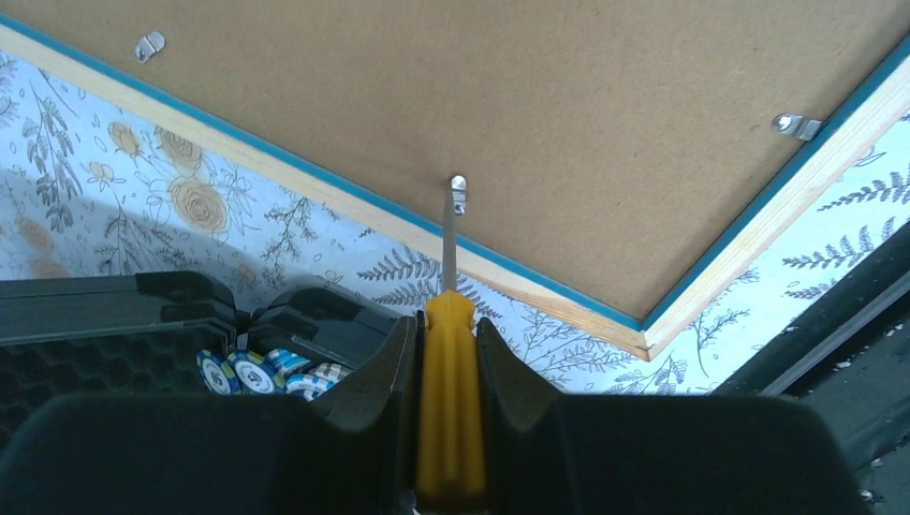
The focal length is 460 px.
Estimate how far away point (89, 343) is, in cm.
24.9
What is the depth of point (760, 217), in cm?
19.5
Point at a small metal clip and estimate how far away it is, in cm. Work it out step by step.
Position in the image: (794, 126)
Edge pixels: (774, 119), (817, 131)
Size in pixels = √((817 - 774)² + (131 - 119)²) = 45 px
Actual size ≈ 1.7 cm
Distance from the camera = focal length · actual size / size in pixels = 460 · 1.7 / 45 = 17.4 cm
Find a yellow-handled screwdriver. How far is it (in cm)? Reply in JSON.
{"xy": [450, 483], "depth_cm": 8.3}
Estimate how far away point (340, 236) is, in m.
0.276
